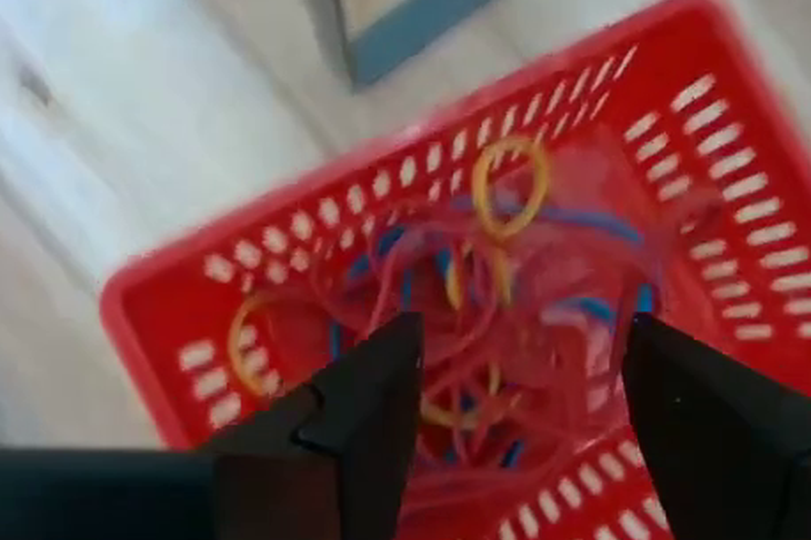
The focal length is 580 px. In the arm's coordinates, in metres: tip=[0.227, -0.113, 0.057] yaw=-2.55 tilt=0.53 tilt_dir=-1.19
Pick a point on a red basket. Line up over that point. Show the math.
Red basket: at (650, 94)
Spot straight below the gripper: (491, 332)
Offset right in the image ~ 0.045 m
Offset up in the image ~ 0.067 m
Image right, in the arm's axes = (cos(yaw), sin(yaw)) = (cos(-2.55), sin(-2.55)) = (-0.830, -0.558)
Image up, in the arm's axes = (-sin(yaw), cos(yaw)) = (0.558, -0.830)
Move = offset right * image right + offset up * image up = 0.045 * (-0.830, -0.558) + 0.067 * (0.558, -0.830) = (0.000, -0.081) m
Goal = tip + move = (0.227, -0.113) + (0.000, -0.081) = (0.227, -0.194) m
Distance to move = sqrt(0.000**2 + (-0.081)**2) = 0.081 m
Lined up already (within 0.02 m)? 0.081 >= 0.02, so no
